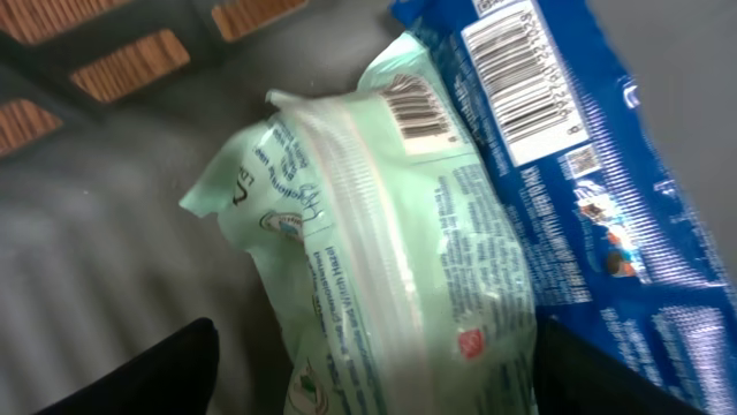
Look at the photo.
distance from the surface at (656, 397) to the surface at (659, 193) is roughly five centimetres
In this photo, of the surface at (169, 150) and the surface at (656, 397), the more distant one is the surface at (169, 150).
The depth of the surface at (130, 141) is eleven centimetres.
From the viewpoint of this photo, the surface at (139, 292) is twelve centimetres away.
